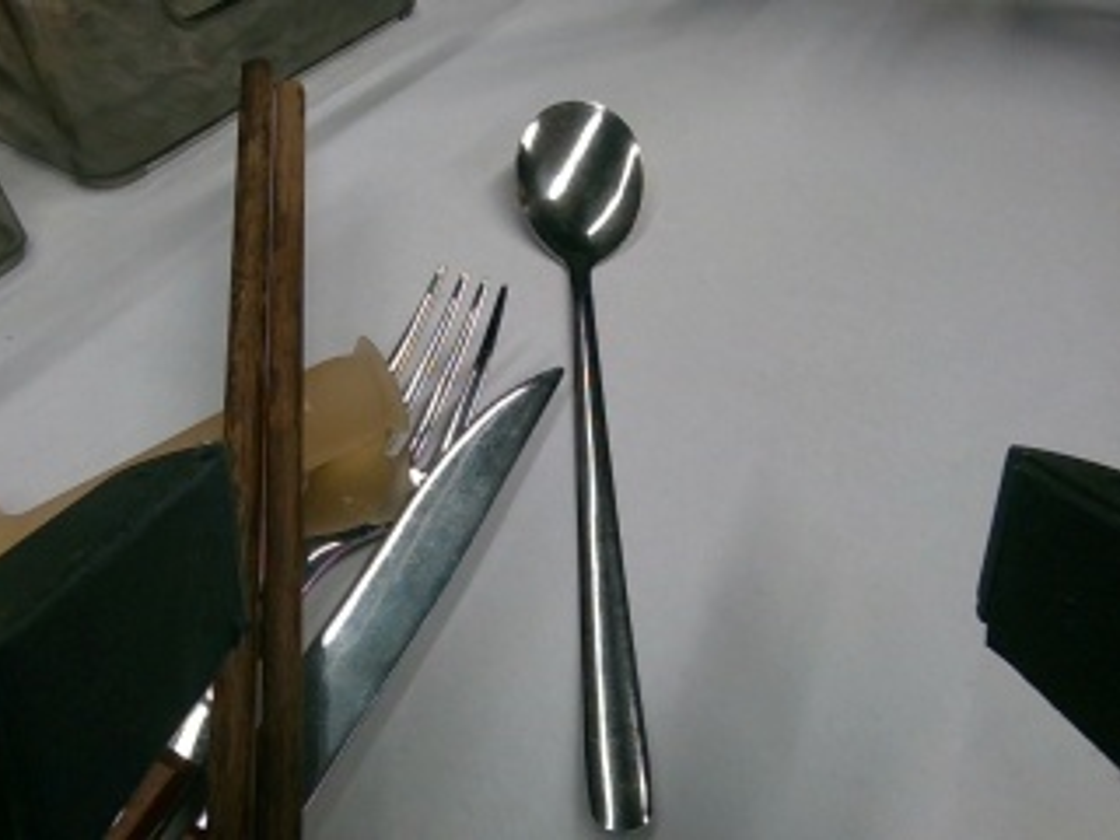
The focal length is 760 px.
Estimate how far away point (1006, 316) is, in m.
0.21
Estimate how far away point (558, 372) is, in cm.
17.3
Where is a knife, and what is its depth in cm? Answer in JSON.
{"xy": [358, 645], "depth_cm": 12.9}
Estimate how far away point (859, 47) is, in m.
0.31
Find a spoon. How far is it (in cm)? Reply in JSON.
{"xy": [582, 148], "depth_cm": 20.7}
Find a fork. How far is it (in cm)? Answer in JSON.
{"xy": [425, 372], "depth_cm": 17.3}
